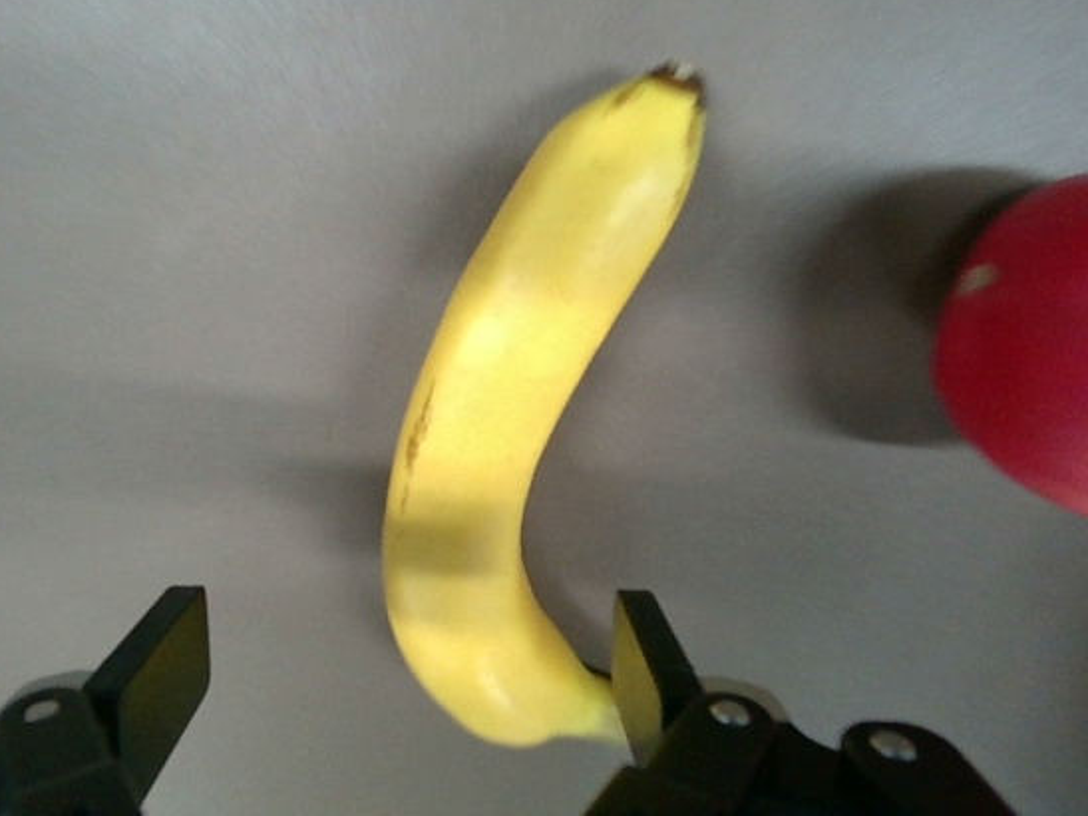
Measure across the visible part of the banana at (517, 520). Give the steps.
True size ~ 16.8 cm
Endpoints: (489, 740), (571, 115)
Apparent size = sqrt((571 - 489)**2 + (740 - 115)**2) = 630 px
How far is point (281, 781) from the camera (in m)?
0.261
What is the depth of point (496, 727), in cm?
21.3
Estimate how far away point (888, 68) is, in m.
0.188
